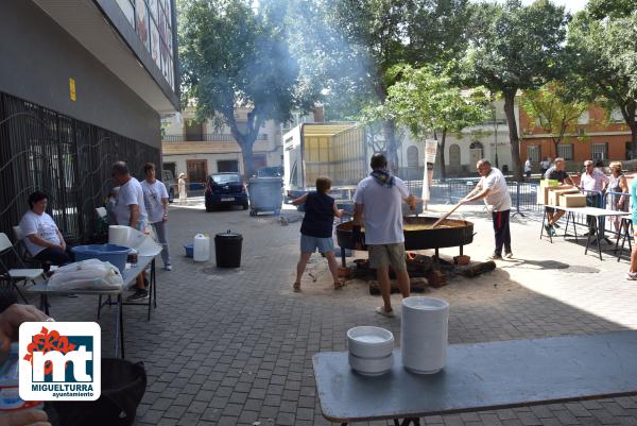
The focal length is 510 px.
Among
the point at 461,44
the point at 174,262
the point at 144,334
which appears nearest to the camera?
the point at 144,334

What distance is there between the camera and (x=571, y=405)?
381 cm

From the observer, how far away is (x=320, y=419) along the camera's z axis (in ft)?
12.2

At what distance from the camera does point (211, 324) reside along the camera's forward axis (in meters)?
6.03

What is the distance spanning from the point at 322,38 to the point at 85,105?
11070mm

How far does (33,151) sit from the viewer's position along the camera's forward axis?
7.68 meters

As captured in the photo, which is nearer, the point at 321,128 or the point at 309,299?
the point at 309,299

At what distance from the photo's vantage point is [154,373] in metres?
4.56

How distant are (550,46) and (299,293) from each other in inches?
978

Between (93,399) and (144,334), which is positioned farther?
(144,334)

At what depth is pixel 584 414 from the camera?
144 inches

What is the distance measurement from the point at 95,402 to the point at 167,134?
50.4 m

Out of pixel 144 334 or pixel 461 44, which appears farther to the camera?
pixel 461 44

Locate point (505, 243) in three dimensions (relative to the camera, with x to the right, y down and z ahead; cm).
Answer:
(338, 56, 927)

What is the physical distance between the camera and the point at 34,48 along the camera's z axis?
7.78 metres

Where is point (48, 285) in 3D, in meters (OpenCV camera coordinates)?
(-2.15, 0.58, 4.09)

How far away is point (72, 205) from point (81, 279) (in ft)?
19.9

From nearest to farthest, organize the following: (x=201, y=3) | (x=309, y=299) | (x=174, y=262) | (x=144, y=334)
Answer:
(x=144, y=334) → (x=309, y=299) → (x=174, y=262) → (x=201, y=3)

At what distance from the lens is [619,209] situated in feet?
33.4

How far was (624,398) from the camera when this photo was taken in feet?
12.8

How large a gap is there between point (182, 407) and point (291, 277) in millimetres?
4674

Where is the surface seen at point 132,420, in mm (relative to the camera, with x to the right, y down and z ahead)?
(-1263, 1404, 3484)

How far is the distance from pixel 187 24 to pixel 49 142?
27.3 m
